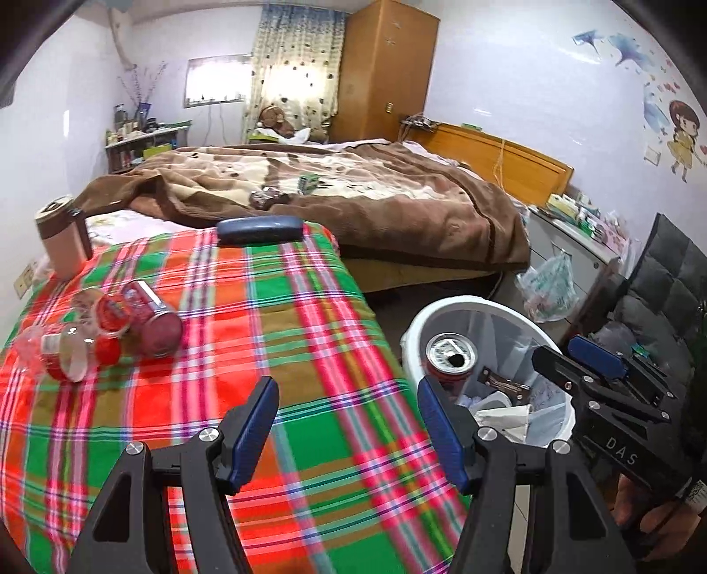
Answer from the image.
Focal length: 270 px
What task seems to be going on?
Someone seems to be using grippers to clear empty containers into a bin.
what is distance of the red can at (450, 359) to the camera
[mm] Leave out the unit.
236
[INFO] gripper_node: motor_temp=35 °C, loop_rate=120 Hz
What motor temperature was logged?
The logged motor temperature was 35 °C.
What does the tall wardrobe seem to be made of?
Brown wood
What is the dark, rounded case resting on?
The plaid cloth
